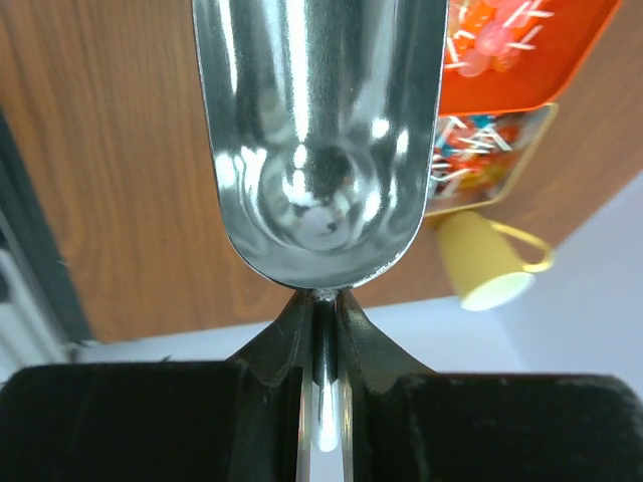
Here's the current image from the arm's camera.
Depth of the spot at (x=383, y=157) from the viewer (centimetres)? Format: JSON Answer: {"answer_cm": 11.9}
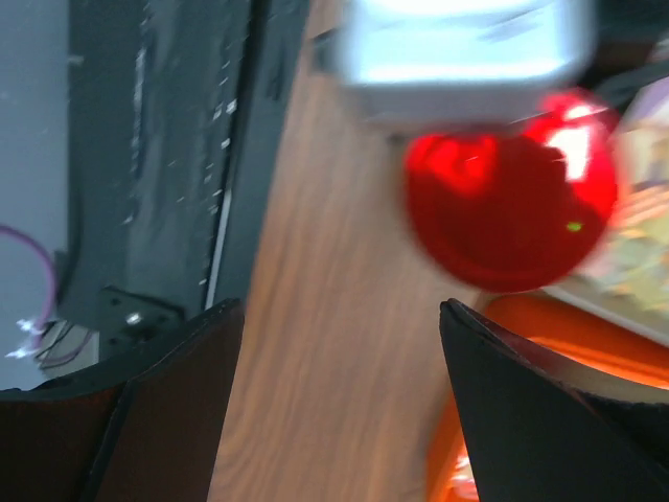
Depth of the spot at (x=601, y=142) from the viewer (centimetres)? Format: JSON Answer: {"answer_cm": 10.8}
